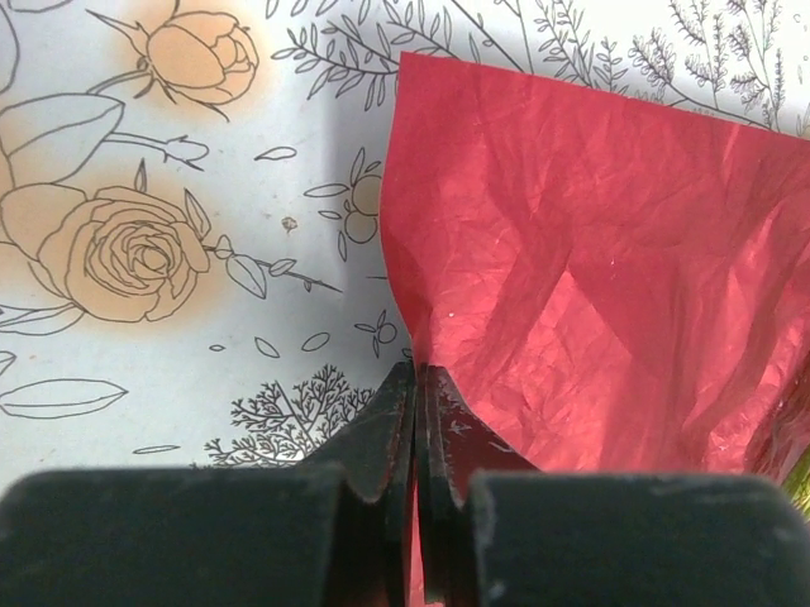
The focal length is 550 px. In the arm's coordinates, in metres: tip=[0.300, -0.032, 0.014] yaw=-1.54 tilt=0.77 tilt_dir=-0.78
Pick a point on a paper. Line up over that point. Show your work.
Paper: at (628, 245)
Going straight down, the gripper lands at: (416, 373)
Offset right in the picture ≈ 0.086 m
Offset up in the picture ≈ 0.024 m
Picture right, in the arm's axes = (cos(yaw), sin(yaw)) = (cos(-1.54), sin(-1.54)) = (0.031, -1.000)
Picture up, in the arm's axes = (-sin(yaw), cos(yaw)) = (1.000, 0.031)
Move = offset right · picture right + offset up · picture up = 0.086 · (0.031, -1.000) + 0.024 · (1.000, 0.031) = (0.027, -0.085) m
Goal = tip + move = (0.300, -0.032) + (0.027, -0.085) = (0.327, -0.117) m
Length of the move = √(0.027² + (-0.085)²) = 0.089 m
Lined up before the move (within 0.02 m)? 0.089 ≥ 0.02, so no
